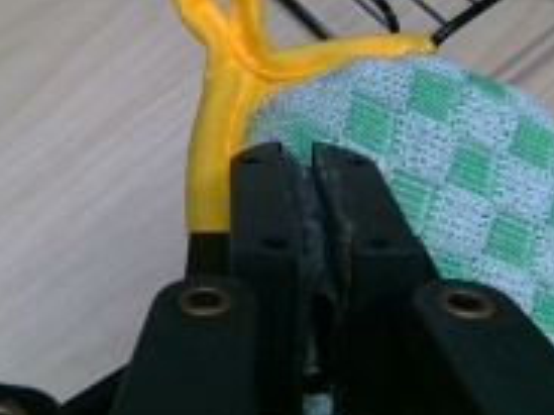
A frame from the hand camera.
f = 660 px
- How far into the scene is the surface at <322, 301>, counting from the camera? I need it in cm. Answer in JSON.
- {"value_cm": 8.6}
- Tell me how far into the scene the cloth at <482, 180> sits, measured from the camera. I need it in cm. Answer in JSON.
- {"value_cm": 13.0}
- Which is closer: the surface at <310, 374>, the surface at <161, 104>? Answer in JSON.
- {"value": "surface at <310, 374>"}
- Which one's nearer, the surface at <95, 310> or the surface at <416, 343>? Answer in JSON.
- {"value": "surface at <416, 343>"}
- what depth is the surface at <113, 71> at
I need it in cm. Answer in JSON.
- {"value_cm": 25.7}
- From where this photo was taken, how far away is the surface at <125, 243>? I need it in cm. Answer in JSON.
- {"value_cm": 22.7}
